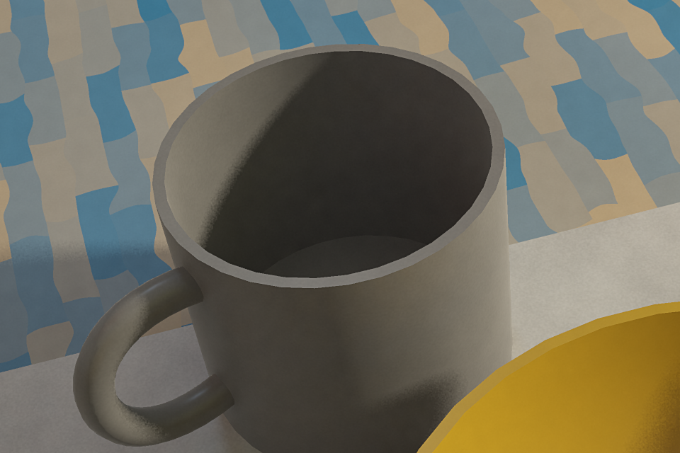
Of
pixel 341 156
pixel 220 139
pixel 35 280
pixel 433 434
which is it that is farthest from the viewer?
pixel 35 280

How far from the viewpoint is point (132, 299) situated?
30.4 centimetres

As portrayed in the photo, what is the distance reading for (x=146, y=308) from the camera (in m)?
0.304

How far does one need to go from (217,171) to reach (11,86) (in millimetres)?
155

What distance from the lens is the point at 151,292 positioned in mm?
305

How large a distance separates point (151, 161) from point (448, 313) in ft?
0.537

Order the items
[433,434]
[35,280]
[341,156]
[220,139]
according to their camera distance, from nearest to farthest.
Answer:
[433,434]
[220,139]
[341,156]
[35,280]

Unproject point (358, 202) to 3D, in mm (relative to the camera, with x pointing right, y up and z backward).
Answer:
(6, 7, -387)

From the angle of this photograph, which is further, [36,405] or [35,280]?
[35,280]

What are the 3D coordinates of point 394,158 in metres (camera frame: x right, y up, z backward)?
(0.015, 0.020, -0.371)

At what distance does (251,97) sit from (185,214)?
37mm

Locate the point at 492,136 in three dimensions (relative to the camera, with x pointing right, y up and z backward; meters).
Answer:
(0.037, 0.022, -0.316)

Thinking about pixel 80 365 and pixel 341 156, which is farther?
pixel 341 156

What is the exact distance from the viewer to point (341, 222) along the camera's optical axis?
39.3cm

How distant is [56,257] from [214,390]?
0.099 metres

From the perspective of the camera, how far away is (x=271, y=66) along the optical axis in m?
0.346

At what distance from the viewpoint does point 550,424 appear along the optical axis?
0.308 meters

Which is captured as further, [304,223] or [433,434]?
[304,223]

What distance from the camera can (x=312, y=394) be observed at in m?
0.318

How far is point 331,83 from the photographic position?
0.355m

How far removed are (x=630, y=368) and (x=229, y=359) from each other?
9.8 centimetres

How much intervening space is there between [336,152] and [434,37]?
0.366 ft

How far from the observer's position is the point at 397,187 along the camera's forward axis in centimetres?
38.0
